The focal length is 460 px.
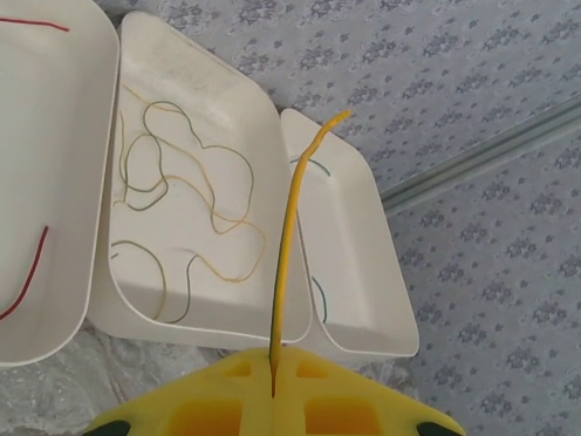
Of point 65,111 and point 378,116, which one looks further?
point 378,116

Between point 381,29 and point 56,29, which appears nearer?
point 56,29

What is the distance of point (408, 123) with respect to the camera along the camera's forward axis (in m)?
0.786

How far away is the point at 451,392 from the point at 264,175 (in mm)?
526

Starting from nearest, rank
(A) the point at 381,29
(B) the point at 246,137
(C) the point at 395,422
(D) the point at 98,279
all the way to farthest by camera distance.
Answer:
(C) the point at 395,422 → (D) the point at 98,279 → (A) the point at 381,29 → (B) the point at 246,137

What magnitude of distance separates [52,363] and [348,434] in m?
0.355

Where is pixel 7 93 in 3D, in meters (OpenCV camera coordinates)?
(-0.266, -0.117, 0.411)

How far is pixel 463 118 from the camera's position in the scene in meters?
0.801

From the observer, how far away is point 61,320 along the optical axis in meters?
0.320

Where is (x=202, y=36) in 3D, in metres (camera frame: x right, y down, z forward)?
(-0.110, -0.224, 0.556)

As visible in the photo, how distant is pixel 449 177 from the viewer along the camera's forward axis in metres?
0.922

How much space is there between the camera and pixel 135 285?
440 millimetres

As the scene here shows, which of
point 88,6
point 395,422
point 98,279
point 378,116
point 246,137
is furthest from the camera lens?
point 378,116

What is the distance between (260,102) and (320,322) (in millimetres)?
317

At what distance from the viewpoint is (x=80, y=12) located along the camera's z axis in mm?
447

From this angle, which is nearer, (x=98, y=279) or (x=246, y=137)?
(x=98, y=279)

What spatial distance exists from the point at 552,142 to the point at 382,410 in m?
0.898

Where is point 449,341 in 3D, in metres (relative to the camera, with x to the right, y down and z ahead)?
(0.288, 0.224, 0.857)

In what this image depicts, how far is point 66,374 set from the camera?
361 mm

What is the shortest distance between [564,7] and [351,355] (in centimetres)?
53.3

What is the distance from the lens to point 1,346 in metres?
0.316

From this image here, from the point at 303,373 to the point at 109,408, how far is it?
0.359 meters

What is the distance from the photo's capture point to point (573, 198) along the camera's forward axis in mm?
786
